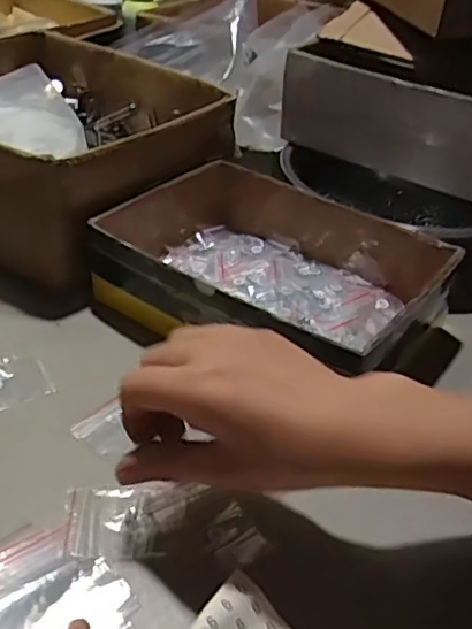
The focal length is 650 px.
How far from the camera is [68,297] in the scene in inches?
21.14

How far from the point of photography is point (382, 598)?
1.186ft

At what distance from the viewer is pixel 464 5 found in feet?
1.881

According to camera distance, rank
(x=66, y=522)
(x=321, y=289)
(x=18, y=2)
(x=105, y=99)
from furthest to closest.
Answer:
(x=18, y=2), (x=105, y=99), (x=321, y=289), (x=66, y=522)

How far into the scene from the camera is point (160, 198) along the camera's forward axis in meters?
0.569

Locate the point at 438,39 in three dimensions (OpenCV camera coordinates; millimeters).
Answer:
(185, -252, 595)

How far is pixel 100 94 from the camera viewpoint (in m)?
0.753

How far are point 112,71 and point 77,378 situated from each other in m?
0.421

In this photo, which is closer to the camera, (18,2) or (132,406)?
(132,406)

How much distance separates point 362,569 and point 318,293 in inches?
9.00

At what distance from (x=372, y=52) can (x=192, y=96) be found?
0.618 ft

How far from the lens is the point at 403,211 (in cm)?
72.3

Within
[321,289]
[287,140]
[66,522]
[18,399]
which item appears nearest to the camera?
[66,522]

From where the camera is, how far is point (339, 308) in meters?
0.522

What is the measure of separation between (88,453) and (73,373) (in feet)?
0.232

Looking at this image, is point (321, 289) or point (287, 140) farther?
point (287, 140)

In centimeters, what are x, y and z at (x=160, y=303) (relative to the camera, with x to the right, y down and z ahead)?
(-5.7, -0.9, 49.0)

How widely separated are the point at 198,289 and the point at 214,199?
190 millimetres

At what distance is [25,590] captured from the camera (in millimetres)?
326

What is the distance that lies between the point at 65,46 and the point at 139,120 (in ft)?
0.422

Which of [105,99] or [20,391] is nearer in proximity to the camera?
[20,391]

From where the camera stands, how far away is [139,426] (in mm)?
349

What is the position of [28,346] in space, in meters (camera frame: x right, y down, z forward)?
(-0.157, 0.024, 0.484)
